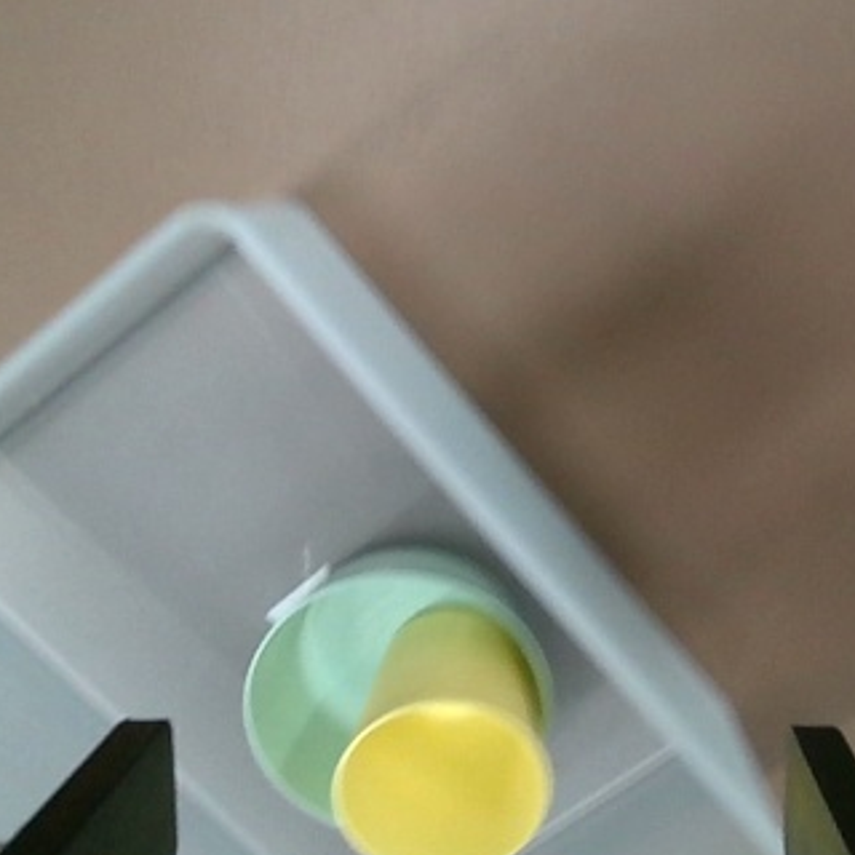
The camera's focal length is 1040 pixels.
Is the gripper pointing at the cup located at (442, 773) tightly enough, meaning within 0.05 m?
no
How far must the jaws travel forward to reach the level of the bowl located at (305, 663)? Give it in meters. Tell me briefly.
I'd say 0.251 m.
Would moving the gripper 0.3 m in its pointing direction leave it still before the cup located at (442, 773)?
no
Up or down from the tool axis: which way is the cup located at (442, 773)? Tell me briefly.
Go down.
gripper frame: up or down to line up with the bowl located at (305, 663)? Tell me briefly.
Shift down.
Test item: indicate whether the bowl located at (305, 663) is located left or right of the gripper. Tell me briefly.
Left.
